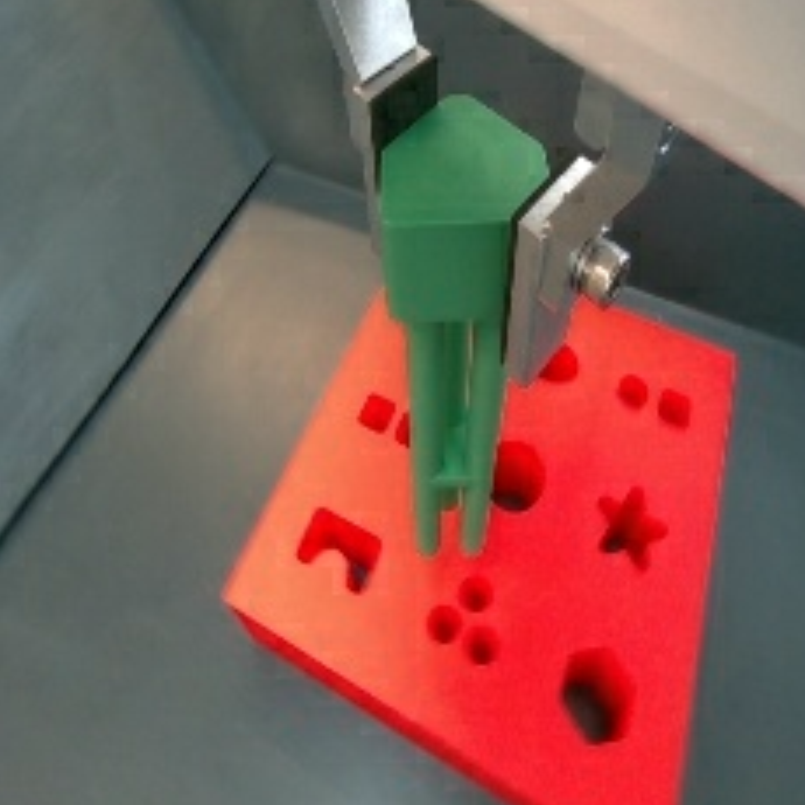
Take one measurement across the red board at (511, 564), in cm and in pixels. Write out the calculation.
True span: about 23.7 cm
Edge pixels: (258, 531), (706, 591)
Span in the image = sqrt((706 - 258)^2 + (591 - 531)^2) = 452 px
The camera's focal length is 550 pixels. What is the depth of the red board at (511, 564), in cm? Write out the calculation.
Distance from the camera = focal length * true span / span in the image = 550 * 23.7 / 452 = 28.8 cm
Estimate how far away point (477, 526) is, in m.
0.218
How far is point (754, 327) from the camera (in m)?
0.409
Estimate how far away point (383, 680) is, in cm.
26.3
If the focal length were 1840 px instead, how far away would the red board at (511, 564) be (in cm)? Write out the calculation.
Distance from the camera = focal length * true span / span in the image = 1840 * 23.7 / 452 = 96.5 cm
